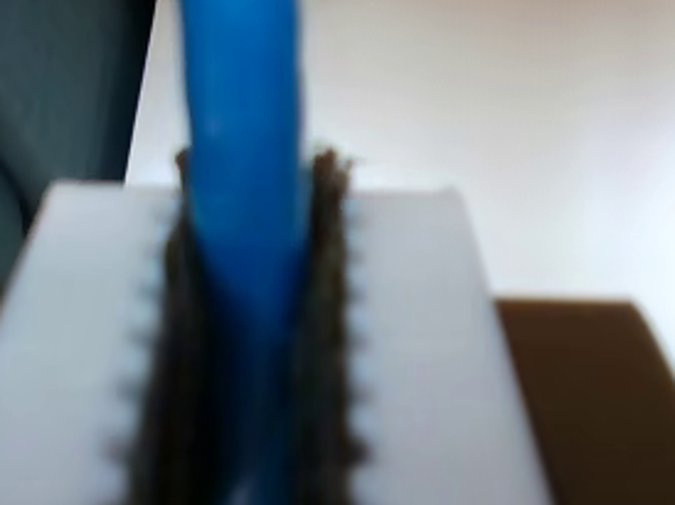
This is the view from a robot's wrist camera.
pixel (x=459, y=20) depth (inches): 72.1
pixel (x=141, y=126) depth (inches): 68.5
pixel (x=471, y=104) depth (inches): 70.3
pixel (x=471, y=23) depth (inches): 72.0
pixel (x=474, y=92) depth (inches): 70.5
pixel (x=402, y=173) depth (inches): 69.2
